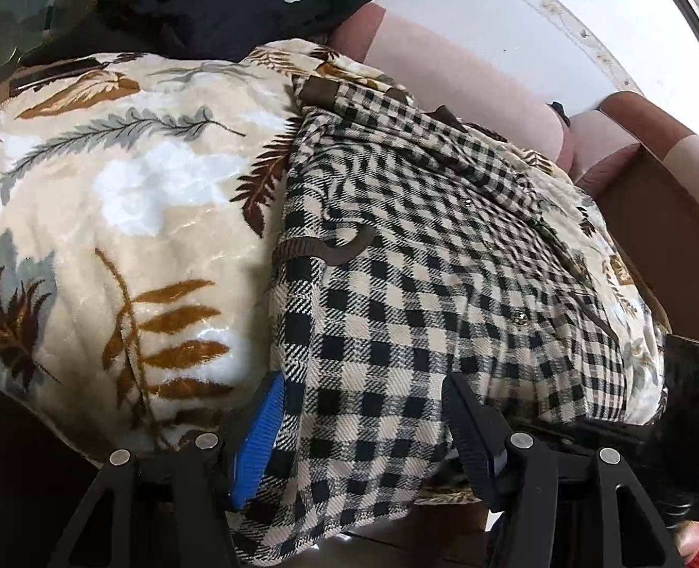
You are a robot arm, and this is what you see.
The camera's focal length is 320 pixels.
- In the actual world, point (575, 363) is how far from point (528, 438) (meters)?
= 0.230
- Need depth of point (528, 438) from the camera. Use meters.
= 0.069
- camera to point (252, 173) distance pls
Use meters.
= 0.229
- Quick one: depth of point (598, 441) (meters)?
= 0.134
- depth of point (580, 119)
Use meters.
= 0.849
